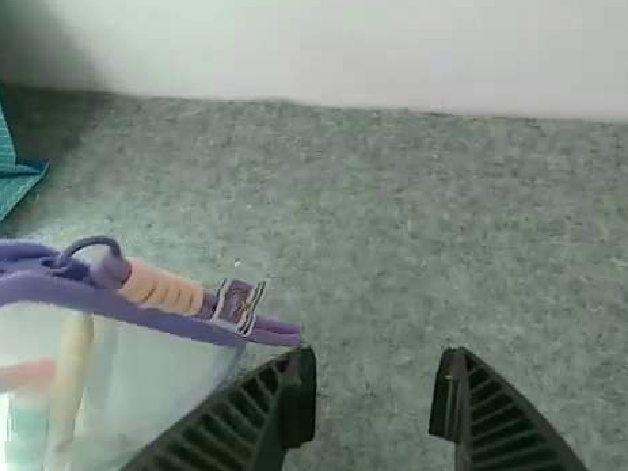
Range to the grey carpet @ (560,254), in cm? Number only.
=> 36.0
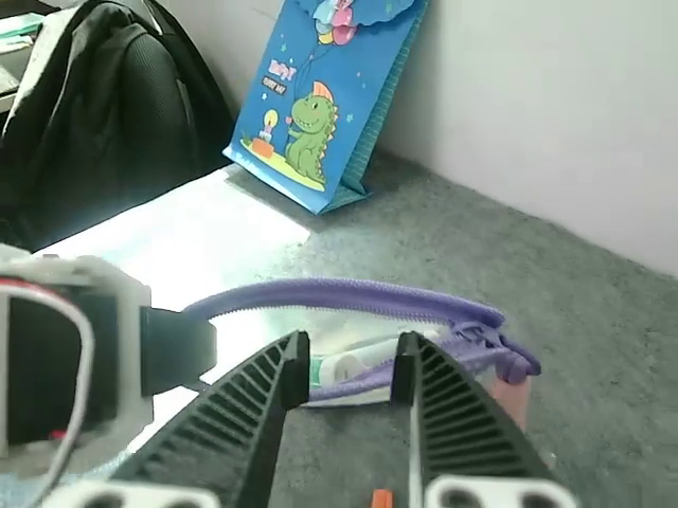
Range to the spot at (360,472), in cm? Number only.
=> 31.3
